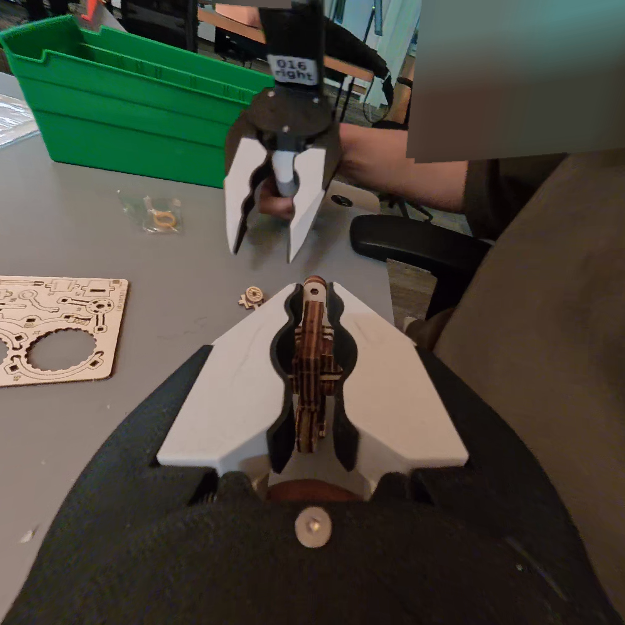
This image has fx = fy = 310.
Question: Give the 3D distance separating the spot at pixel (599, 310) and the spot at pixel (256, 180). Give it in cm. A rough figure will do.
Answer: They're about 26 centimetres apart.

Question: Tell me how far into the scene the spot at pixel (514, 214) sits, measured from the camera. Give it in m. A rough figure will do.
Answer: Roughly 0.34 metres from the viewpoint.

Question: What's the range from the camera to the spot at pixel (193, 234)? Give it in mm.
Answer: Depth: 313 millimetres.

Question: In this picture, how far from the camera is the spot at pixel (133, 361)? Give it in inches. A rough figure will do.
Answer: Its depth is about 8 inches.

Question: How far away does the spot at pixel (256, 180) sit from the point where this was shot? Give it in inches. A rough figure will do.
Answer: Its depth is about 10 inches.

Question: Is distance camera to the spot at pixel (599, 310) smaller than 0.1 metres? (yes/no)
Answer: no

